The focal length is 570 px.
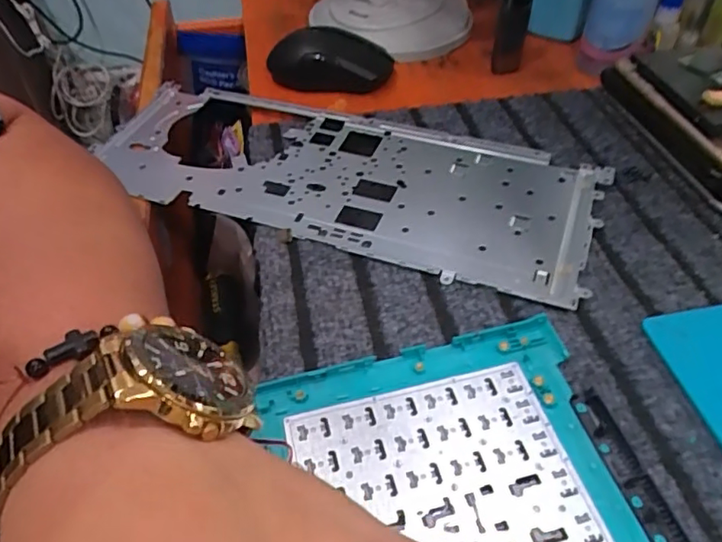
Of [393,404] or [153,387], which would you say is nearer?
[153,387]

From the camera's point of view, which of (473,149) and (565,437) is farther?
(473,149)

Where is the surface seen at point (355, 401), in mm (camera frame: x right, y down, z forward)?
(-3, 58, 254)

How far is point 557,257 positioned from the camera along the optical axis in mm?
317

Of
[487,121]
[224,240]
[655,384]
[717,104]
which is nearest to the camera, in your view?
[655,384]

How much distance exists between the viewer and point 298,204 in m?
0.362

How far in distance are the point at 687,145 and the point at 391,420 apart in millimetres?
279

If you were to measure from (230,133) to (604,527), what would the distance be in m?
0.558

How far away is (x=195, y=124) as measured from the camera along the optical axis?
66.8 cm

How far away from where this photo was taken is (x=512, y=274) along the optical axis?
1.016 ft

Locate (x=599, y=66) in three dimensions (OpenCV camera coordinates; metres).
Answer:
(0.201, -0.173, 0.481)

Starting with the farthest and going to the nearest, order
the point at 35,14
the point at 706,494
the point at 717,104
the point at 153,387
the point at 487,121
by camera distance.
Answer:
the point at 35,14 → the point at 487,121 → the point at 717,104 → the point at 706,494 → the point at 153,387

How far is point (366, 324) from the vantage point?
29.2 cm

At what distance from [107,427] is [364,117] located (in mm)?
326

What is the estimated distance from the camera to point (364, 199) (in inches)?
14.14

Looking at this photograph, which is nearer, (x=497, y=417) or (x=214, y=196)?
(x=497, y=417)

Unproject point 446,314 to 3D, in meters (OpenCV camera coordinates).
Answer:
(0.045, 0.023, 0.296)

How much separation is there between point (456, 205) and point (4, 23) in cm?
111.8

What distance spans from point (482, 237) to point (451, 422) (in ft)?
0.410

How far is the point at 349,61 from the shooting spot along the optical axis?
47.0 centimetres

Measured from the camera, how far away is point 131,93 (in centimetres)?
135.0

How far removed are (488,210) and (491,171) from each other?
39 mm

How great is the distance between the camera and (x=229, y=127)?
2.123ft
